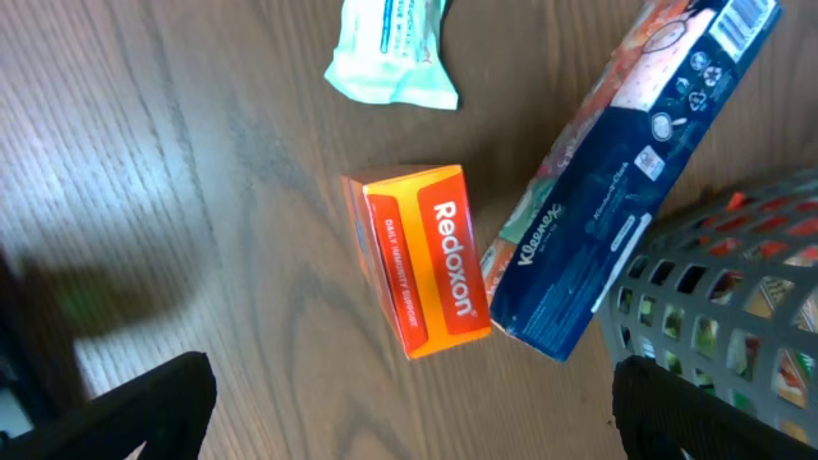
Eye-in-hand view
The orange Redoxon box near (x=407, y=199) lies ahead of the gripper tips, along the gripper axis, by 6.7 cm.
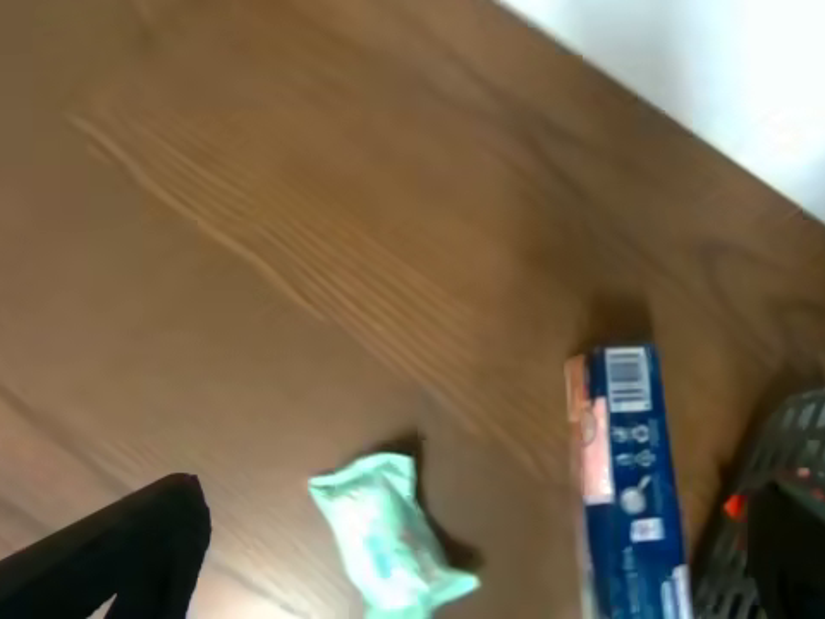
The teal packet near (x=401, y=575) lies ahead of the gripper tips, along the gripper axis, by 19.5 cm.
